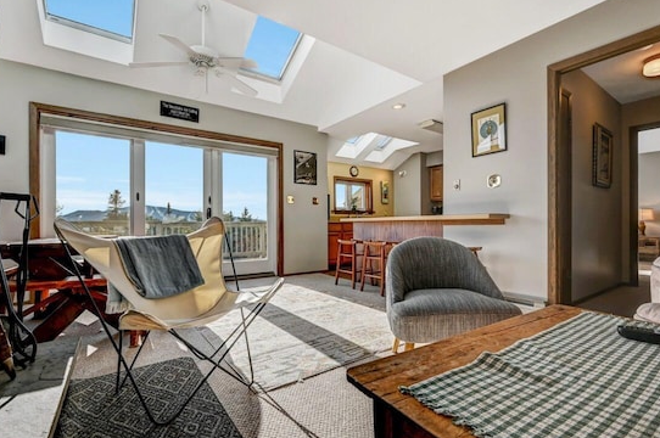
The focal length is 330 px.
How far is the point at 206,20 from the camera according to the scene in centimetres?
362

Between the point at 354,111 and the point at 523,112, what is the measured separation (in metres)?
2.39

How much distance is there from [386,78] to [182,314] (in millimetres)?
3780

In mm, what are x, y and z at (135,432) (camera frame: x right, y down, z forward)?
(-818, 902, 1389)

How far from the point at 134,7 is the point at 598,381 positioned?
4.55 m

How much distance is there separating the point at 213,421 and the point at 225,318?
1.60 m

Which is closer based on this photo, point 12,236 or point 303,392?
point 303,392

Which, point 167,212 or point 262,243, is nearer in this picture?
point 167,212

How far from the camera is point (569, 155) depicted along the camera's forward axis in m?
3.22

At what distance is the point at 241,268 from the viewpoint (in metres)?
5.09

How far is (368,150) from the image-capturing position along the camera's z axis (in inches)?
281

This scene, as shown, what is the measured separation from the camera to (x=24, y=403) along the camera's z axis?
1.34 m

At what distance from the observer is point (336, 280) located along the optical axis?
4550 millimetres

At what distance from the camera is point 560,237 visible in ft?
9.28

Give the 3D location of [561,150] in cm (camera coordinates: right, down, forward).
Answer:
(214, -63, 301)

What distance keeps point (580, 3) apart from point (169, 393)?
3.93 meters

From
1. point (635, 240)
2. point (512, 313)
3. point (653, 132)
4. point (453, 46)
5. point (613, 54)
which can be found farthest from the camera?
point (653, 132)

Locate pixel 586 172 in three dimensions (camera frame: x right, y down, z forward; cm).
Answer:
(279, -51, 355)

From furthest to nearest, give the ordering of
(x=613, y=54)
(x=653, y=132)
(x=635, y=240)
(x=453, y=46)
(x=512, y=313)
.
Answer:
(x=653, y=132)
(x=635, y=240)
(x=453, y=46)
(x=613, y=54)
(x=512, y=313)

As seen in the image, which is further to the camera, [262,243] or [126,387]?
[262,243]

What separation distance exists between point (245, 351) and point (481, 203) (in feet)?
8.72

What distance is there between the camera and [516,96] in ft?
10.2

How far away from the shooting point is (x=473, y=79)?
11.4 feet
